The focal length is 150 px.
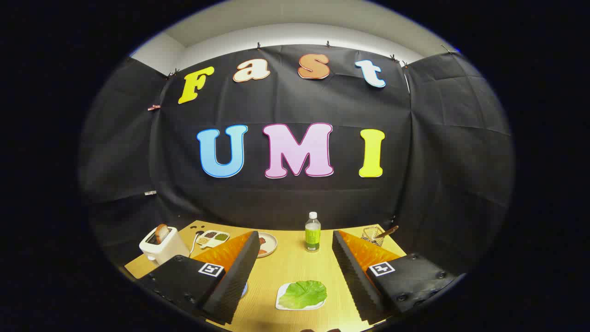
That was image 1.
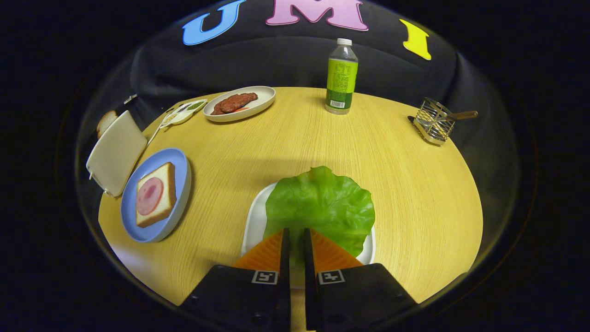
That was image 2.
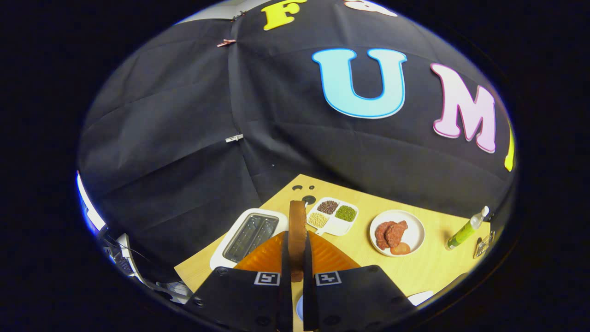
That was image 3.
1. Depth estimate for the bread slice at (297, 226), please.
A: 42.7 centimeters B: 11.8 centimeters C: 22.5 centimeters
B
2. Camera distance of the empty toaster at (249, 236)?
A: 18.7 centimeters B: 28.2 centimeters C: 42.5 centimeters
B
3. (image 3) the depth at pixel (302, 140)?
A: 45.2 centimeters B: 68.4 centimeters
B
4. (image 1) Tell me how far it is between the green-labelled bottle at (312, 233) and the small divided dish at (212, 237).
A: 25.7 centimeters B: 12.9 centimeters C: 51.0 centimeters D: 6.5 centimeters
C
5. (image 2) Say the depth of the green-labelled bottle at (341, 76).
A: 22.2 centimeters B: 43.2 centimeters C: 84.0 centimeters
A
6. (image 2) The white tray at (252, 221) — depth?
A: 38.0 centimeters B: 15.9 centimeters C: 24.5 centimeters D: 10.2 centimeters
B
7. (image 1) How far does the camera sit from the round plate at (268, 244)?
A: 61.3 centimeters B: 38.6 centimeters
A
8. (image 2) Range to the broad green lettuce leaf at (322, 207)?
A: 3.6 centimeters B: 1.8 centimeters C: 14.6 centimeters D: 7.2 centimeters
C
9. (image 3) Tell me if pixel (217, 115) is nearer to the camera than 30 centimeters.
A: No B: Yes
A
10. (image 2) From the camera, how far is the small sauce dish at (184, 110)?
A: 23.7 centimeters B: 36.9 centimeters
B
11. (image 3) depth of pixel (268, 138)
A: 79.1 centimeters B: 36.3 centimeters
A
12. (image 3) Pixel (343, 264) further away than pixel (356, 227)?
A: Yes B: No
B
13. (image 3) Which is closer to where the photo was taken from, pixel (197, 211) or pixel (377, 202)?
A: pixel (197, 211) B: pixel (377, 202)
B
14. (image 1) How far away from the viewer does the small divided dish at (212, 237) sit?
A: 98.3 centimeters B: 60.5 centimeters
B
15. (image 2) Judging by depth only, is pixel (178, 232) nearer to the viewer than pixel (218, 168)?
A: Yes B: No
A
